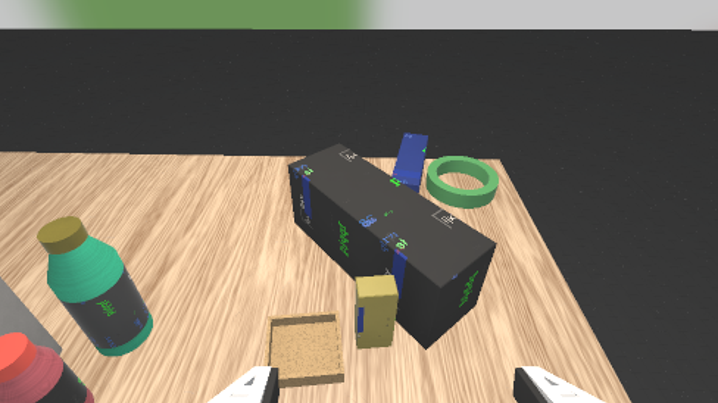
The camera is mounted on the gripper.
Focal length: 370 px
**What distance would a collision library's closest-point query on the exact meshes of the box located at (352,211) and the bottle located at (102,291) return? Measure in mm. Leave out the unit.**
195

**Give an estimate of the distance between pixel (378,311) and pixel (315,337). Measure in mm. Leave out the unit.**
83

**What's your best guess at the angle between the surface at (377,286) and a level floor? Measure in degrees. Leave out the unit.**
0

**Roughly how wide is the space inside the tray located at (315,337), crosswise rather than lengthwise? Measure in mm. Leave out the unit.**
56

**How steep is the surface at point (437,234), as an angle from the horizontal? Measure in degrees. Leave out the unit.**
0

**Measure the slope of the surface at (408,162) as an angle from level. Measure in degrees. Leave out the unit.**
0

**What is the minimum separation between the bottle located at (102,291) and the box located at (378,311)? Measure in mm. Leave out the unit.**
207

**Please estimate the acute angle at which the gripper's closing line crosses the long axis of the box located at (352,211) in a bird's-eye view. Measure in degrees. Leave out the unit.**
52

